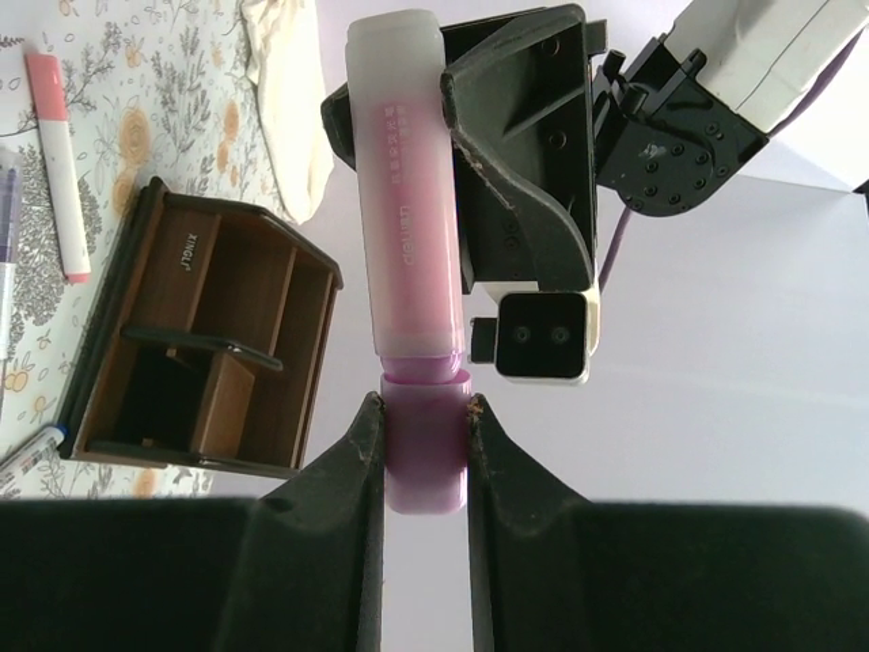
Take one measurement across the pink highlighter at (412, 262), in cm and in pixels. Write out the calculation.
Physical size ≈ 2.3 cm
Endpoints: (367, 266), (458, 259)
Size in the image = √((458 − 367)² + (266 − 259)²) = 91 px
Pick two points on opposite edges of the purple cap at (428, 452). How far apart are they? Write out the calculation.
Physical size ≈ 3.3 cm
Endpoints: (426, 385), (431, 513)
Size in the image = √((431 − 426)² + (513 − 385)²) = 128 px
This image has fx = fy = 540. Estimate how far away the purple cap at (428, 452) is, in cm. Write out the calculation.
Depth = focal length × physical size ÷ size in the image = 540 × 3.3 ÷ 128 = 13.9 cm
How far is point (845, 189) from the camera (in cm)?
94.0
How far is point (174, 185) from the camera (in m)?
0.432
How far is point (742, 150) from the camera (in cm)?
25.4
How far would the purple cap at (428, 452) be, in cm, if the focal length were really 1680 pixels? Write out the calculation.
Depth = focal length × physical size ÷ size in the image = 1680 × 3.3 ÷ 128 = 43.3 cm
